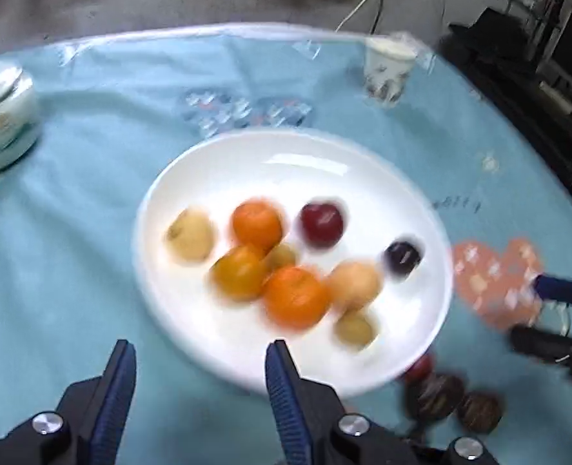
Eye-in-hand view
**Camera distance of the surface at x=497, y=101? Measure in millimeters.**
1089 millimeters

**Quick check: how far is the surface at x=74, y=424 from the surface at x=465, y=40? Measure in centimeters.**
141.4 centimeters

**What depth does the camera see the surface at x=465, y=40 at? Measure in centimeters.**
111.8 centimeters

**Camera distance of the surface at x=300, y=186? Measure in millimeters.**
374 millimeters

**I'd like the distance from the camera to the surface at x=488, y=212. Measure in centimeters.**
42.1 centimeters

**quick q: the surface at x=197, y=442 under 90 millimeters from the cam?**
no

